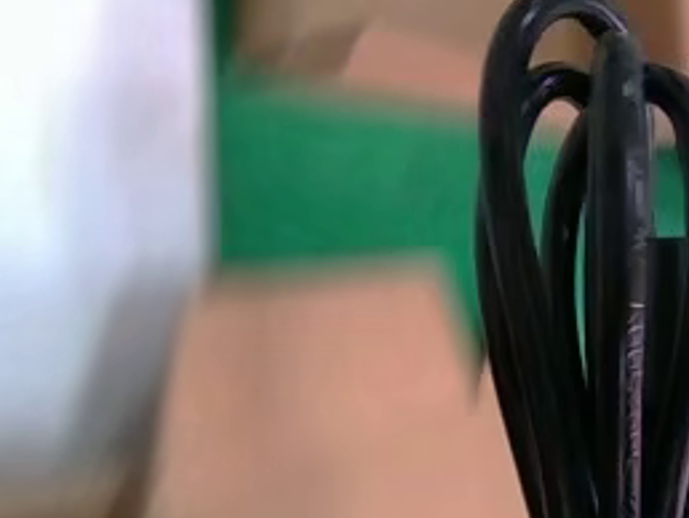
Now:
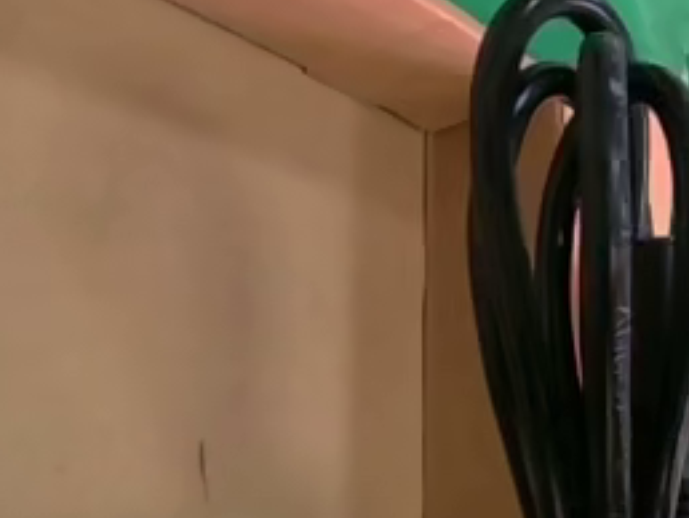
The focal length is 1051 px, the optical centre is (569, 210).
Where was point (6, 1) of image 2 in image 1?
out of view
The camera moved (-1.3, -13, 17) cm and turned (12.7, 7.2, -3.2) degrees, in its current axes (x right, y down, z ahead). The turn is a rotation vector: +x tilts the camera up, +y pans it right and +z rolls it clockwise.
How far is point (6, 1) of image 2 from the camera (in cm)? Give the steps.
In image 1: out of view, so can't triangulate
Depth ~ 22.3 cm
